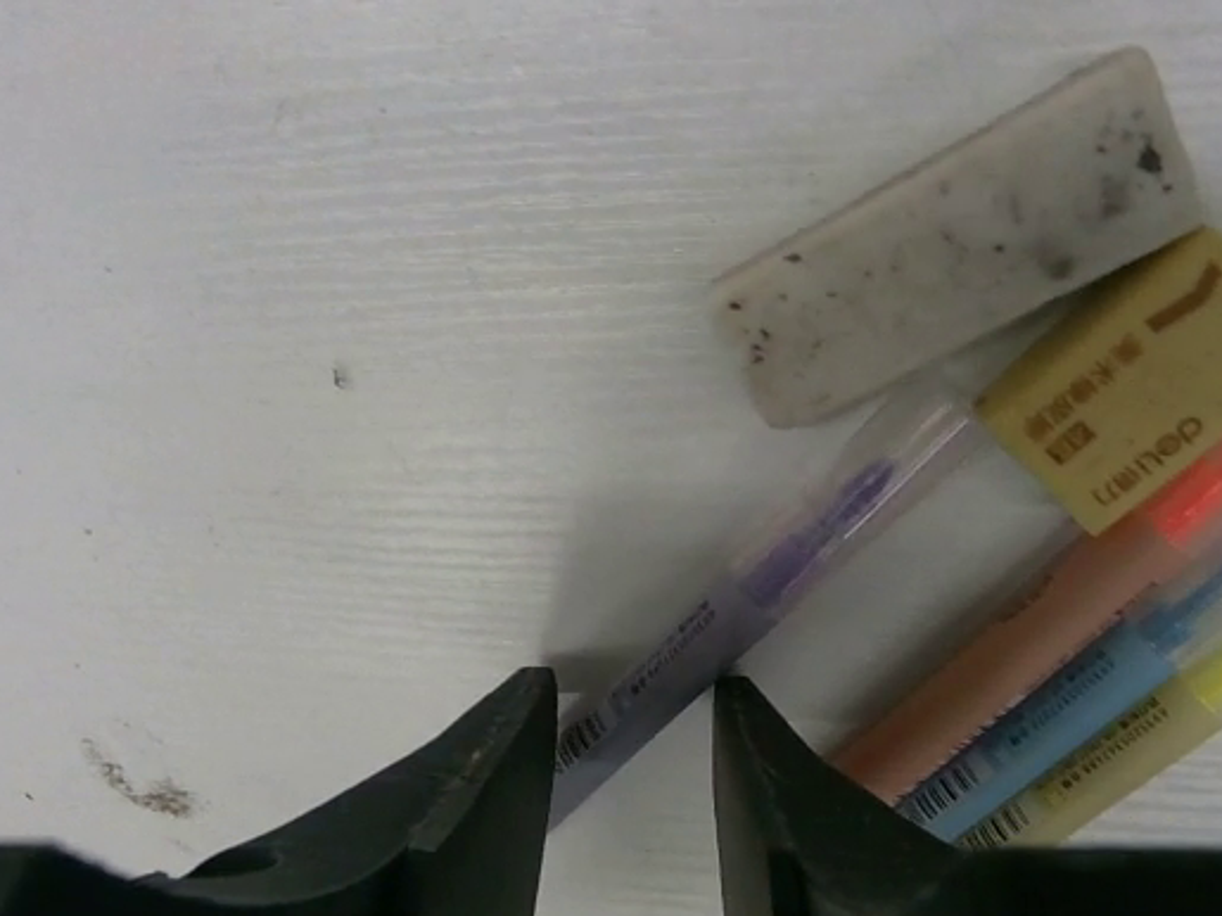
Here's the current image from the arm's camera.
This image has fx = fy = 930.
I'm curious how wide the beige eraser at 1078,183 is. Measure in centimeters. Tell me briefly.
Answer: It's about 2.1cm across.
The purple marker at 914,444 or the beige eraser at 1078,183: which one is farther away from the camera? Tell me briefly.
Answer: That would be the purple marker.
